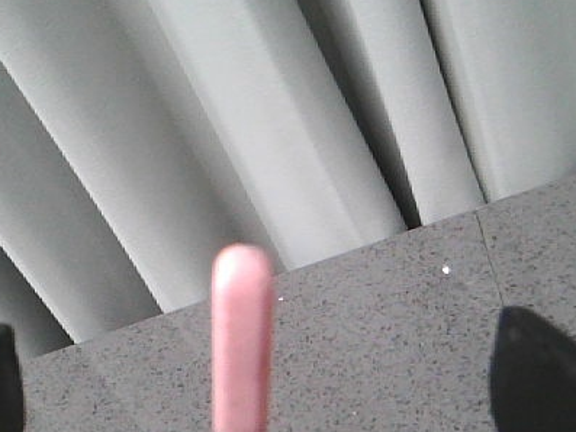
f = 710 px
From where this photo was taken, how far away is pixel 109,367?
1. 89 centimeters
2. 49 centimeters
2.
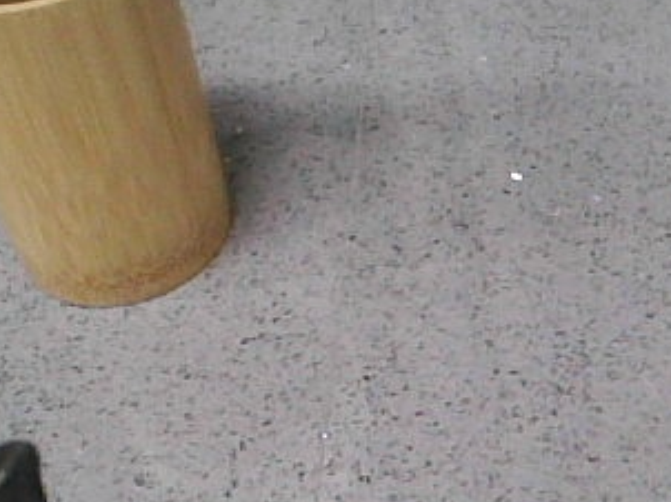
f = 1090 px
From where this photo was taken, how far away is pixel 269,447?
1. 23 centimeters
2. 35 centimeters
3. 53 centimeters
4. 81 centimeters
2.
